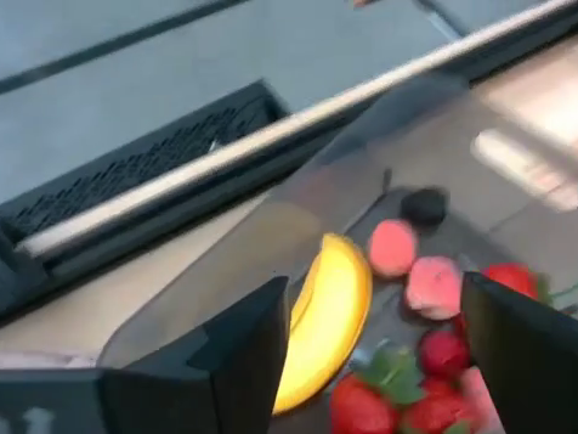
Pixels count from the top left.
With respect to the fingers, the dark berry is located on the right.
The gap between the jaw tips and the yellow banana is about 8 centimeters.
In the gripper's forward direction, the gap from the tips to the dark berry measures 13 centimeters.
